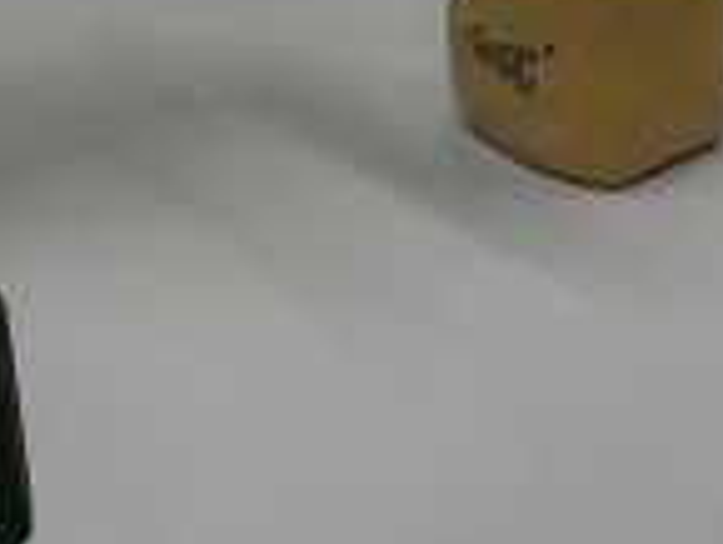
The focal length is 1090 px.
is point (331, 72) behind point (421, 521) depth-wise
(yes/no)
Yes
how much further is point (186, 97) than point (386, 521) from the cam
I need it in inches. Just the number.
6.6
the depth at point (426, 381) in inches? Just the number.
9.0
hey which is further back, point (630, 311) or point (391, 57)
point (391, 57)
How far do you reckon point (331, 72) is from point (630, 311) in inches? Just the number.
6.5
